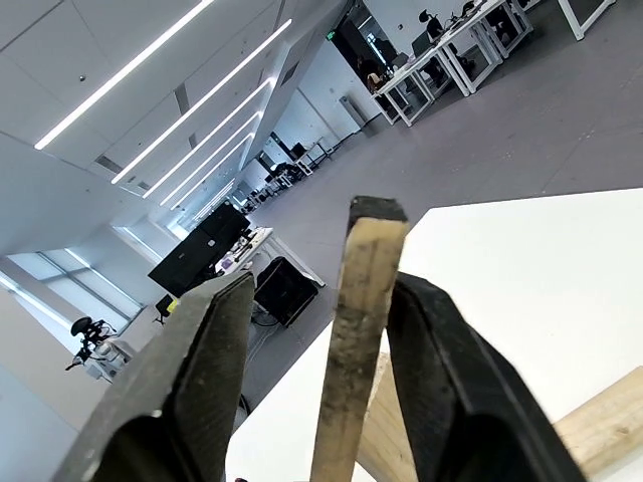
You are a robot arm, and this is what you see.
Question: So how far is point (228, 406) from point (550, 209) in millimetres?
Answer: 540 millimetres

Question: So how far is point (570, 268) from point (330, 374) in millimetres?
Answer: 412 millimetres

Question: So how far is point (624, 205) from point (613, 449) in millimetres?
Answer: 300 millimetres

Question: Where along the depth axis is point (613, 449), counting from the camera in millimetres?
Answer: 221 millimetres

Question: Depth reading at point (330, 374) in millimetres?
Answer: 85 millimetres

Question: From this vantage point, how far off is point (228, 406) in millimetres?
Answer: 80 millimetres

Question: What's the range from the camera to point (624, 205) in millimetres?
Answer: 371 millimetres

